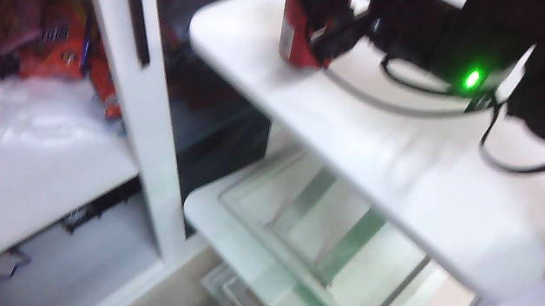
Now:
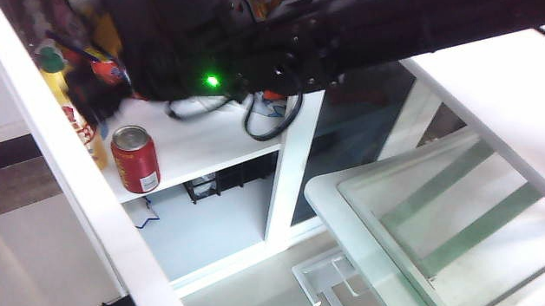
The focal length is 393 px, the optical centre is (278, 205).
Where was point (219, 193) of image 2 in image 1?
[100, 215]
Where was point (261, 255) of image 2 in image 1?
[163, 273]
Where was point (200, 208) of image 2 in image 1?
[80, 237]
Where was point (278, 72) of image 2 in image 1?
moved
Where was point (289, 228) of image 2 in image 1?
[185, 242]
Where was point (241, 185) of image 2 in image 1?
[125, 200]
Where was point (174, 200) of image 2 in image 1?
[46, 235]
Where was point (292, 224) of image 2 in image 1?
[188, 236]
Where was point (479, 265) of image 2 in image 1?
[375, 256]
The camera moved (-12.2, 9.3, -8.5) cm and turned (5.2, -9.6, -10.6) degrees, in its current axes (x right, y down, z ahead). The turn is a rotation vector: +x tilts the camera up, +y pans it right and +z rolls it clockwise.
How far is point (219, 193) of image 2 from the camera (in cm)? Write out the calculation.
Match in image 1: (100, 215)
Lens distortion: small
Corrected for the turn = (100, 215) rotated by (-5.2, 9.6, 10.6) degrees = (172, 224)
Shift in x = 172 - 219 = -47 px
Pixels from centre = 172 - 278 = -106 px
Depth = (focal length * move right - pixels from centre * move ahead) / shift = (393 * (-12.2) - (-106) * (-8.5)) / (-47) = (-4794.6 - 901) / (-47) = -5695.6 / (-47) = 121.2 cm
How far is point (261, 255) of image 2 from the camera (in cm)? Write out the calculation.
Match in image 1: (163, 273)
Lens distortion: small
Corrected for the turn = (163, 273) rotated by (-5.2, 9.6, 10.6) degrees = (217, 291)
Shift in x = 217 - 261 = -44 px
Pixels from centre = 217 - 278 = -61 px
Depth = (focal length * move right - pixels from centre * move ahead) / shift = (393 * (-12.2) - (-61) * (-8.5)) / (-44) = (-4794.6 - 518.5) / (-44) = -5313.1 / (-44) = 120.8 cm
